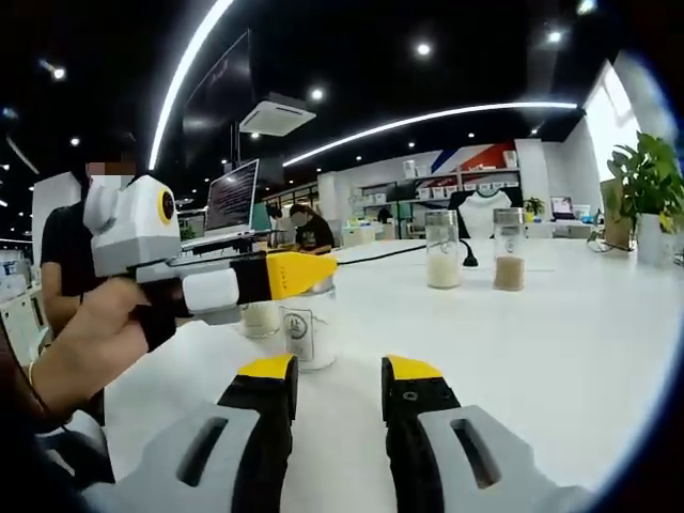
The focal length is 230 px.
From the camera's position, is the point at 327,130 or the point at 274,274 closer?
the point at 274,274

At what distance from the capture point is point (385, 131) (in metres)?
4.63

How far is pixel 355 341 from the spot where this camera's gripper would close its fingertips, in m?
0.09

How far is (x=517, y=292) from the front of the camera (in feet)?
0.84

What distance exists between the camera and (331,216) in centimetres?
548.5

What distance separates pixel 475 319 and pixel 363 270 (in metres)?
0.33

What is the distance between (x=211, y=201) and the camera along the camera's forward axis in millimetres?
833

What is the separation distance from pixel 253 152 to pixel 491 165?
519.2 cm

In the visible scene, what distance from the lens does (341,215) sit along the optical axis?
5.62m

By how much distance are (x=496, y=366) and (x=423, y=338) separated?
0.08m

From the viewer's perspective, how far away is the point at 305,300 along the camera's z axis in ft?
0.51

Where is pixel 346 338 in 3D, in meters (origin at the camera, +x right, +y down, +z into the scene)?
(0.008, 0.085, 0.224)

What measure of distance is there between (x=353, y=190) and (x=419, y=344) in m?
5.65

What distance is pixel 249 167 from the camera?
0.69 metres

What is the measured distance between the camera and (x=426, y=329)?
0.22 meters

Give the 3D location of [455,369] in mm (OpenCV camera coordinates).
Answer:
(91, 88, 143)

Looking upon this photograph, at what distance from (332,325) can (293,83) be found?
338.7 centimetres

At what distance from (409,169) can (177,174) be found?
572.5cm

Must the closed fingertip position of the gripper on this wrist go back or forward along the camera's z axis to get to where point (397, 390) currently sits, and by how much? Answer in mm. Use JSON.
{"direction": "back", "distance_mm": 55}

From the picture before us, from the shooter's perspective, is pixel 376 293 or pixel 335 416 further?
pixel 376 293

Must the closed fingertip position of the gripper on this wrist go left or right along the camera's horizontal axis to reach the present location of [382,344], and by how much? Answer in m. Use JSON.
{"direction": "right", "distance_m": 0.030}

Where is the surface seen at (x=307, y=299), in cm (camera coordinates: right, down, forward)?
(-2.2, 3.0, 15.4)

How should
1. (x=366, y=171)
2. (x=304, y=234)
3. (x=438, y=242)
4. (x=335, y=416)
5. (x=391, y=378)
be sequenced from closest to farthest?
(x=391, y=378) < (x=335, y=416) < (x=438, y=242) < (x=304, y=234) < (x=366, y=171)

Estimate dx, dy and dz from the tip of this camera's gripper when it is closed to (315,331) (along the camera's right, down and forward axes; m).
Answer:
(-0.028, 0.000, 0.031)

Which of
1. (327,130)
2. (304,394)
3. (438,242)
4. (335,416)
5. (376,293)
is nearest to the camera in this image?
(335,416)

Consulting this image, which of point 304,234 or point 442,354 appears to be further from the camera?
point 304,234

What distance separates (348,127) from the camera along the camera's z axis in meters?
4.08
